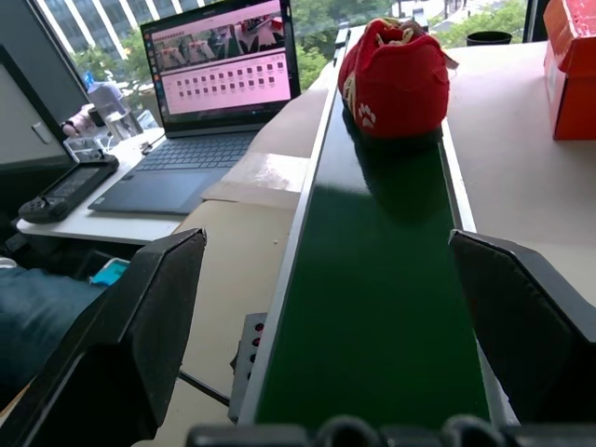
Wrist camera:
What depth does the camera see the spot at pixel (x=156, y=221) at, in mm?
589 mm
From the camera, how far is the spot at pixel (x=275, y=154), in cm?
42.6 cm
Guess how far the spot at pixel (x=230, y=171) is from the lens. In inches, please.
16.6 in
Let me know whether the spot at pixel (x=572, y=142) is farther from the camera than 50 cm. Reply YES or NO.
NO
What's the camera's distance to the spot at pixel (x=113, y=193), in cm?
70.7 cm
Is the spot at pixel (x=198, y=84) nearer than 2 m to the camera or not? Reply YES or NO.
YES
